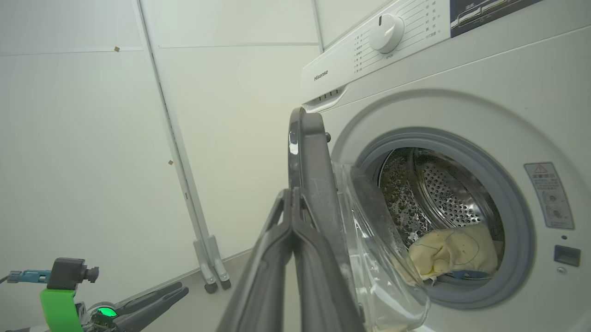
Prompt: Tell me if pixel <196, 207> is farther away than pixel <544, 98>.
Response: yes

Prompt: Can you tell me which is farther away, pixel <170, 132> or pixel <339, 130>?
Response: pixel <170, 132>

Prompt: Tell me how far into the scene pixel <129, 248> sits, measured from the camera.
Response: 1.035m

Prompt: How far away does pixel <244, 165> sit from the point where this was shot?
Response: 1.227m

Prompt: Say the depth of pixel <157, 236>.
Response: 1.085m

